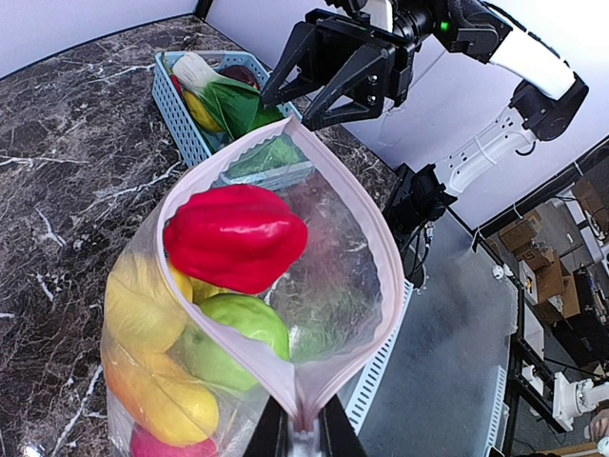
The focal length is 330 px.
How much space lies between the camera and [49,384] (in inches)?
10.13

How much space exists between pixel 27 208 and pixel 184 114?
0.261 meters

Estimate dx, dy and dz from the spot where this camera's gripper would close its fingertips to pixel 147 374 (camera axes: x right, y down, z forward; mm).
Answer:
(-93, 34, 79)

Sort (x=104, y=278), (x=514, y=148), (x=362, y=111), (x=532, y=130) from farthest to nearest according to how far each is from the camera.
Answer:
(x=514, y=148) > (x=532, y=130) > (x=104, y=278) > (x=362, y=111)

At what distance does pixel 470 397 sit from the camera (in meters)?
0.537

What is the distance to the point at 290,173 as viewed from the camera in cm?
22.8

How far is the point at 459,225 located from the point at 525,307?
1.255ft

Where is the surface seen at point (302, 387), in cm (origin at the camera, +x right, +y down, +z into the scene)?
(0.2, 4.5, 8.6)

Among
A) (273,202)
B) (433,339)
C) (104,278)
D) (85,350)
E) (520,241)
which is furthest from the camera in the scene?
(520,241)

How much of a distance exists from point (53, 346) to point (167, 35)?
2.240ft

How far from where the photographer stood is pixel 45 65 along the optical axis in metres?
0.431

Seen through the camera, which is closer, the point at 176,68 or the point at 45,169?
the point at 45,169

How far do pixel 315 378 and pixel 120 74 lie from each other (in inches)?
25.06

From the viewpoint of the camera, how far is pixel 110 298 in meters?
0.184

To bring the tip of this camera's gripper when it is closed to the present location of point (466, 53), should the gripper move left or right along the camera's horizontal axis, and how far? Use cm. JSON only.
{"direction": "right", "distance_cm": 16.9}

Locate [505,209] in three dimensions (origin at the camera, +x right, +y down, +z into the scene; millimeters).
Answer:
(555, -53, 742)

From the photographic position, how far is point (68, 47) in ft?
1.591

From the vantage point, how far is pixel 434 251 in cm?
69.5

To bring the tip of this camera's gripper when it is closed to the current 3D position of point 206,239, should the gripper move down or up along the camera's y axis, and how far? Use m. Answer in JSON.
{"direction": "up", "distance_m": 0.048}

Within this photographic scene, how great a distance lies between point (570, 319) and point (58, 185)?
3.842m

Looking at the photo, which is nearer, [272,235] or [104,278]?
[272,235]

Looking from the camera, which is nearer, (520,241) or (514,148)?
(514,148)

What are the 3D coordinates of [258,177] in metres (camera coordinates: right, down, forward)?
(-0.028, -0.038, 0.234)

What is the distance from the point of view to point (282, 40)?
29.54 inches

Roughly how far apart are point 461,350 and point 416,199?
1.076ft

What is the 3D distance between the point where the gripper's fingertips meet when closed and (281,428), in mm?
23

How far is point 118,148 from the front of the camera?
0.440 metres
